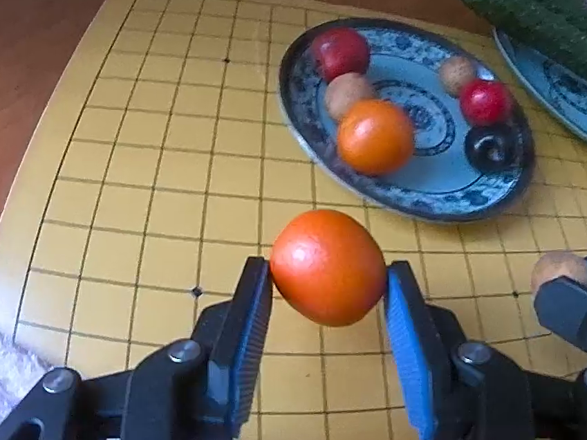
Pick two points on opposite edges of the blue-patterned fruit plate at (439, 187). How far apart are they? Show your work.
Actual size ≈ 14.6 cm
Edge pixels: (289, 47), (522, 190)
Size in pixels = √((522 − 289)² + (190 − 47)²) = 273 px
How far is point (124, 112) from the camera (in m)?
0.193
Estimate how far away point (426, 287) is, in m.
0.172
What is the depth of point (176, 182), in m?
0.177
